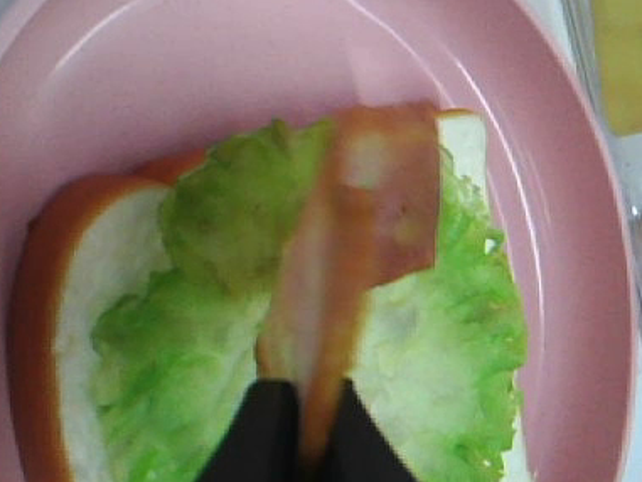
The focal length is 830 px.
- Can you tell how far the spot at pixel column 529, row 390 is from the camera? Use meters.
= 0.259
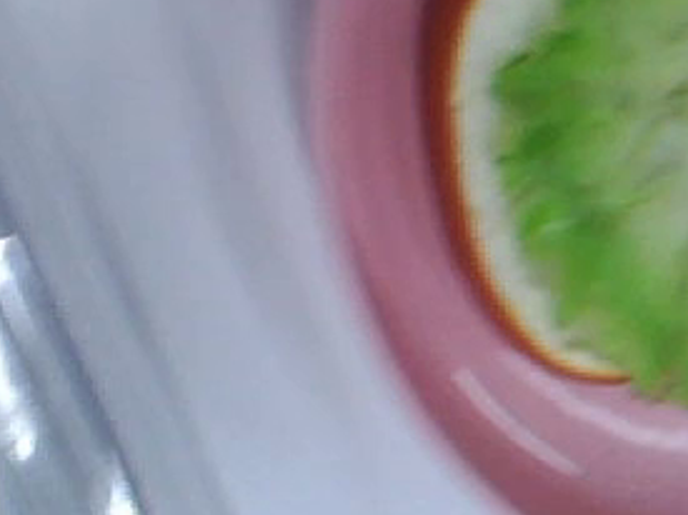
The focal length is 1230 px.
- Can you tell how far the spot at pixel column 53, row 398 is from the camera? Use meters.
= 0.256
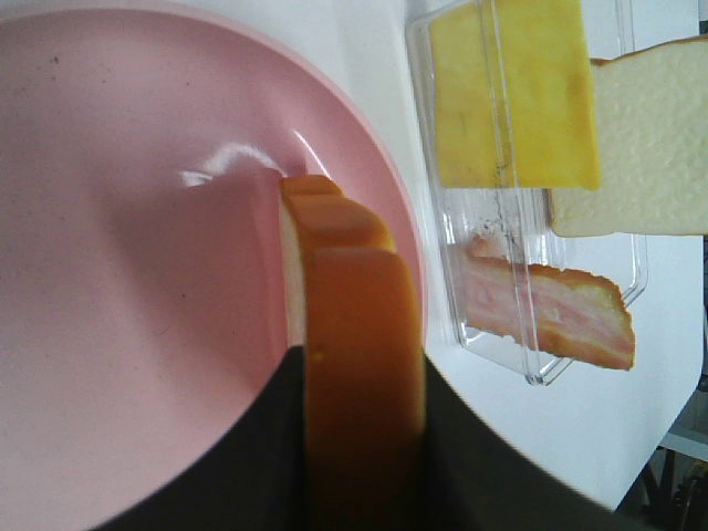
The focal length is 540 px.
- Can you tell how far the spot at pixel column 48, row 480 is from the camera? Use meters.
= 0.163
